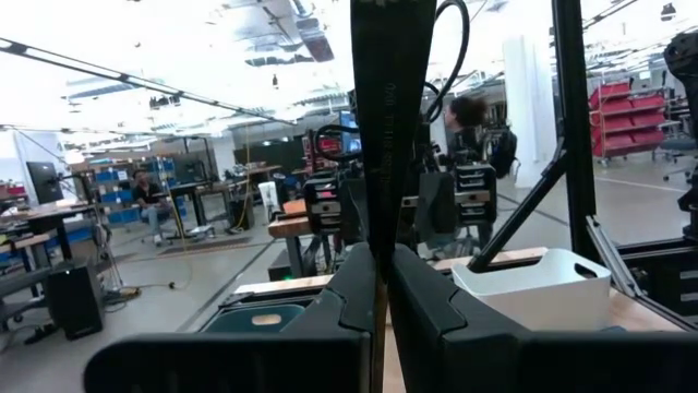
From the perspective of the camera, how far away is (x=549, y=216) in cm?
368.3

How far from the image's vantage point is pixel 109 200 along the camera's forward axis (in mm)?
4926

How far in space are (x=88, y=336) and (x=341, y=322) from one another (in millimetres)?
3681

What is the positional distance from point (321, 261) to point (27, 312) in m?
3.01

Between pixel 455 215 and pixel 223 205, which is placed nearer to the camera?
pixel 455 215

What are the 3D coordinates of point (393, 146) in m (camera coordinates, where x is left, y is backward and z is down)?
(-0.010, -0.084, -0.012)

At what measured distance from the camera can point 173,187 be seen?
201.76 inches

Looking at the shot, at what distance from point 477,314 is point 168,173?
5.75 m

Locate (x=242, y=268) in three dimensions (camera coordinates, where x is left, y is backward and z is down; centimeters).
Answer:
(120.8, -392.5, 76.2)

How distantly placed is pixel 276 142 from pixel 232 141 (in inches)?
25.38

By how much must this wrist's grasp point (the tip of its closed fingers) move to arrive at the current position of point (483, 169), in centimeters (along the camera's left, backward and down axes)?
(-11.2, -21.5, -4.6)

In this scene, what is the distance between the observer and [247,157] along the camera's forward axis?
5.14 meters

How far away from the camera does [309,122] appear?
525.1cm

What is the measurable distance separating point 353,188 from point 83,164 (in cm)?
558.6

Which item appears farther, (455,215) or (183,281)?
(183,281)

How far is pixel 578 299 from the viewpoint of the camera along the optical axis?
0.47m

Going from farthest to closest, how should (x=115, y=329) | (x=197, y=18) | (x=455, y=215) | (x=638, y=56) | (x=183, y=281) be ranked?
1. (x=638, y=56)
2. (x=197, y=18)
3. (x=183, y=281)
4. (x=115, y=329)
5. (x=455, y=215)

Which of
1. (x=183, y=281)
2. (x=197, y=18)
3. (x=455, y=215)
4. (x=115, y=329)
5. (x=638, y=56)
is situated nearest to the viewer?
(x=455, y=215)

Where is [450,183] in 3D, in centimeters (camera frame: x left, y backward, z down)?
(-8.9, -31.4, -1.4)

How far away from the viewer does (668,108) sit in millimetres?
4812

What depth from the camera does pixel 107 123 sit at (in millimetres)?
4634

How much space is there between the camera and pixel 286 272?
2246mm

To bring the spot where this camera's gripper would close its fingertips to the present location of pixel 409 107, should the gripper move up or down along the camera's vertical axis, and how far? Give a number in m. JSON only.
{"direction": "up", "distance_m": 0.040}

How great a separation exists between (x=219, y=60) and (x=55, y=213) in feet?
9.09

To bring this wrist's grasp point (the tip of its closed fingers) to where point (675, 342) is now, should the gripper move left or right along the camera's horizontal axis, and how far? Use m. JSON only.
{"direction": "right", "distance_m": 0.022}

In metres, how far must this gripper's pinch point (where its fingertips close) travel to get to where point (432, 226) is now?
0.20

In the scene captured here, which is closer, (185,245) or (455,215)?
(455,215)
